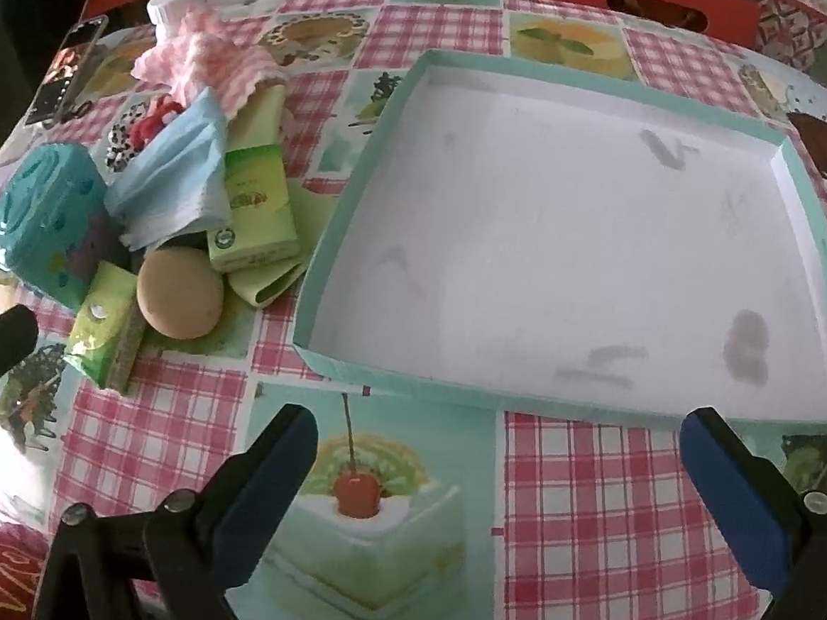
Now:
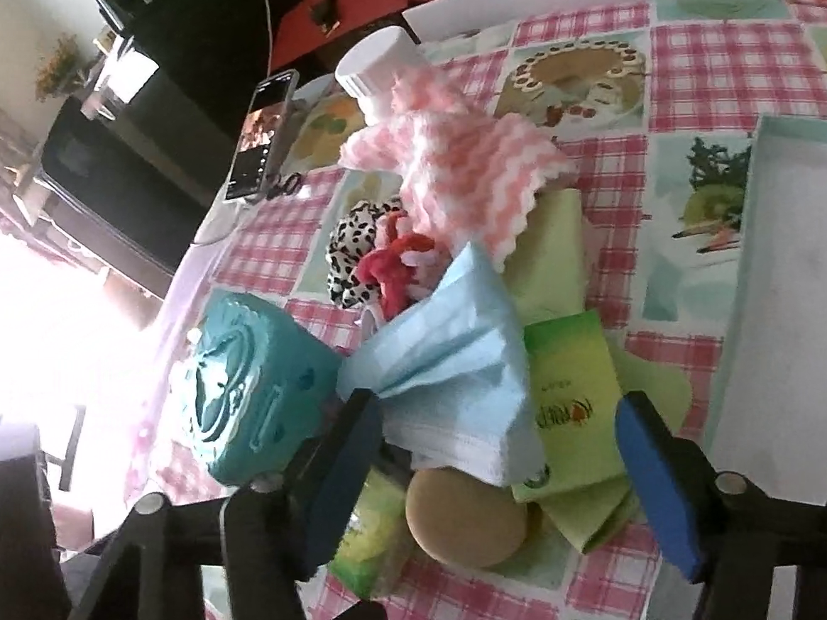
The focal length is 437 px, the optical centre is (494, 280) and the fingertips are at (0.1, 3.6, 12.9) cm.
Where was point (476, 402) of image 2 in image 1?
[192, 175]
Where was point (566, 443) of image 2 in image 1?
[246, 217]
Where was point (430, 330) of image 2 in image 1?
[174, 132]
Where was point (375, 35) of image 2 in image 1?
out of view
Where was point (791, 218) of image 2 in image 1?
[439, 115]
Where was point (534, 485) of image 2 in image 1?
[223, 247]
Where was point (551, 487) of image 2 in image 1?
[234, 248]
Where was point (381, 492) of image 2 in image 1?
[119, 280]
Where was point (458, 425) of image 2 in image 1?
[178, 196]
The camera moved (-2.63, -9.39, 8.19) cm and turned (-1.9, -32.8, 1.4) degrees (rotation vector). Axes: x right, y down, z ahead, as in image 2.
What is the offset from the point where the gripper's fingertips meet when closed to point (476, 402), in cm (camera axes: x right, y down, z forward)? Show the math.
Match in image 1: (192, 175)
Lens distortion: too large to triangulate
Estimated depth ≈ 13.6 cm
Right of the camera = (x − centre x) × depth / focal length = (476 − 494) × 13.6 / 437 = -0.6 cm
Down from the camera = (y − centre y) × depth / focal length = (402 − 280) × 13.6 / 437 = 3.8 cm
Offset = (right, down, depth) − fingertips = (-0.6, 3.8, 13.6) − (0.1, 3.6, 12.9) = (-0.7, 0.2, 0.7) cm
Would the fingertips close on that exact spot? maybe
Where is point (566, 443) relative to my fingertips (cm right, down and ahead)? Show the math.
Match in image 1: (246, 217)
Lens distortion: large, but it has little effect on this depth
Corrected for the turn = (246, 217) rotated by (1.9, 32.8, -1.4) degrees = (517, 213)
Shift in y = 213 − 443 = -230 px
Pixels from centre = 213 − 280 = -67 px
Depth = (focal length × move down − pixels from centre × move ahead) / shift = (437 × (-9.39) − (-67) × 8.19) / (-230) = (-4103.43 − (-548.73)) / (-230) = -3554.7 / (-230) = 15.5 cm
Right of the camera ≈ 2.7 cm
Down from the camera ≈ 6.1 cm
Offset = (right, down, depth) − fingertips = (2.7, 6.1, 15.5) − (0.1, 3.6, 12.9) = (2.6, 2.5, 2.6) cm
Would the fingertips close on that exact spot? no
